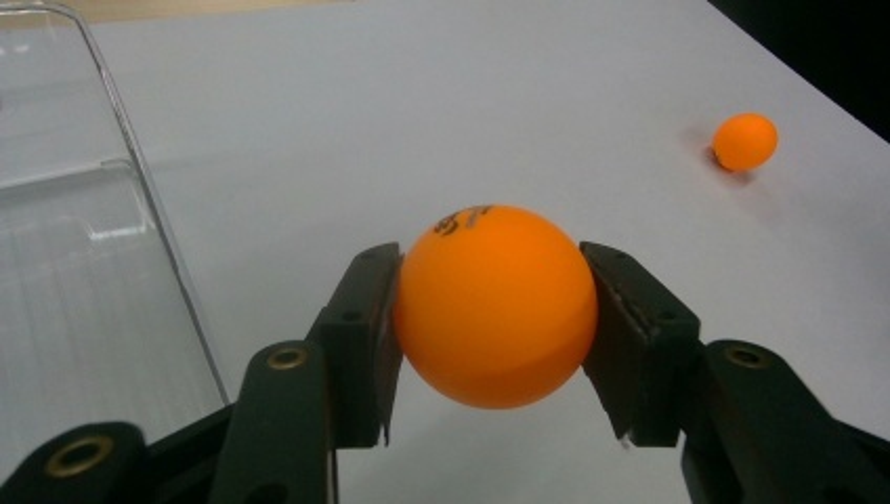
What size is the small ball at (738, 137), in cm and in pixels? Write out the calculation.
Actual span ≈ 3.9 cm
Edge pixels: (723, 122), (763, 162)
Span in pixels = √((763 - 723)² + (162 - 122)²) = 57 px
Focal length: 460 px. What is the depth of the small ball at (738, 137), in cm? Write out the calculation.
Depth = focal length · actual span / span in pixels = 460 · 3.9 / 57 = 31.5 cm
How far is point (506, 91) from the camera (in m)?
0.323
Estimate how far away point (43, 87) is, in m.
0.231
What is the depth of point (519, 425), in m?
0.198
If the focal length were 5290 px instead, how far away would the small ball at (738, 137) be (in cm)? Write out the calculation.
Depth = focal length · actual span / span in pixels = 5290 · 3.9 / 57 = 361.9 cm
